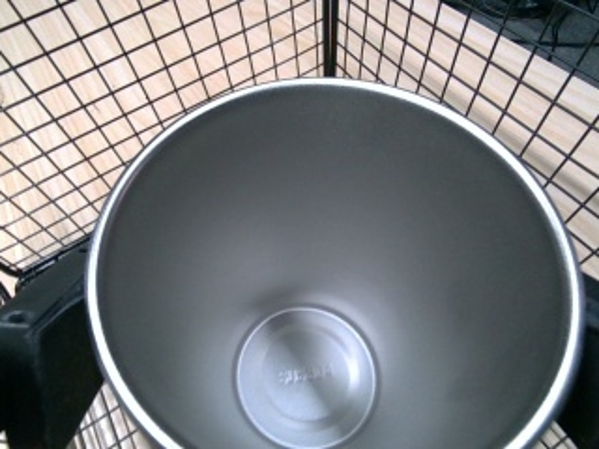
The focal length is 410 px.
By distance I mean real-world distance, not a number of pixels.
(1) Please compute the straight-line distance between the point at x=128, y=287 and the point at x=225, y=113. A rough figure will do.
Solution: 4 cm
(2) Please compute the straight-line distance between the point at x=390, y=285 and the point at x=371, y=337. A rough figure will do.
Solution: 2 cm
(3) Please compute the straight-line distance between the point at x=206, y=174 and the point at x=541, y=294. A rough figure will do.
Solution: 6 cm
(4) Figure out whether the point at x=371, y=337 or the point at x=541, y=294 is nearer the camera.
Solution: the point at x=541, y=294
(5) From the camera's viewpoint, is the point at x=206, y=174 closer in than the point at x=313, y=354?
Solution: yes
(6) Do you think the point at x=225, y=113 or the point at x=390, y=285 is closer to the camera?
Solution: the point at x=225, y=113
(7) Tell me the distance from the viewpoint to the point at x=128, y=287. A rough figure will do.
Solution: 7 cm
